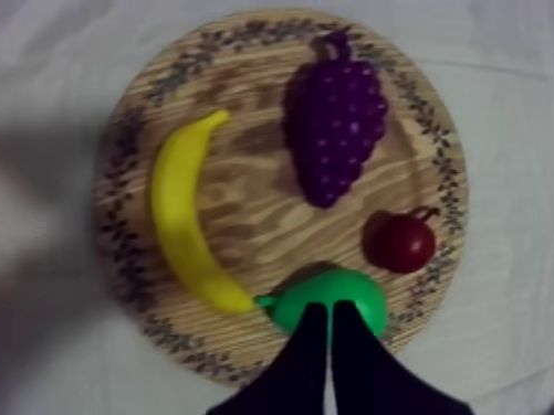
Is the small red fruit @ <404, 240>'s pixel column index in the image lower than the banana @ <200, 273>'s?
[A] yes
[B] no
B
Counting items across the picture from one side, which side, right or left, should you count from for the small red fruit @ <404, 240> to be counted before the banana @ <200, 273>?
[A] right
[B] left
A
